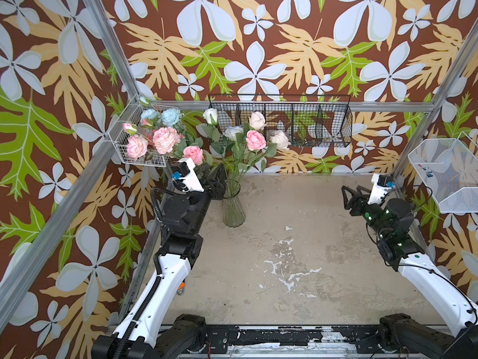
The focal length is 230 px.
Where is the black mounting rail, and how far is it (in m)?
(212, 339), 0.754 m
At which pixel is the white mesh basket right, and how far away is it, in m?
(459, 179), 0.834 m
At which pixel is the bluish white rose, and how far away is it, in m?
(230, 132), 0.817 m
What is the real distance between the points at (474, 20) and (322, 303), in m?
1.060
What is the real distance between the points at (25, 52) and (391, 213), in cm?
91.5
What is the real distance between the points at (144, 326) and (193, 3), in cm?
86.6
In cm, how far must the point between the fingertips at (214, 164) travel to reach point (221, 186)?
7.6
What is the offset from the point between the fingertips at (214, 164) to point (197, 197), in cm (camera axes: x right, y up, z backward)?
-2.6, -9.6, 7.0
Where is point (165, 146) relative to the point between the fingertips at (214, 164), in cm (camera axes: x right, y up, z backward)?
-12.2, 4.1, 4.6
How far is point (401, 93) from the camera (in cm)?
93.0
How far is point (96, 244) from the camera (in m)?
0.735
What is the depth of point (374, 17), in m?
0.735
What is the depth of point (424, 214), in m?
1.046
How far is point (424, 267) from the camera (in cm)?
52.6
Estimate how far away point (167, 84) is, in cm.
90.1
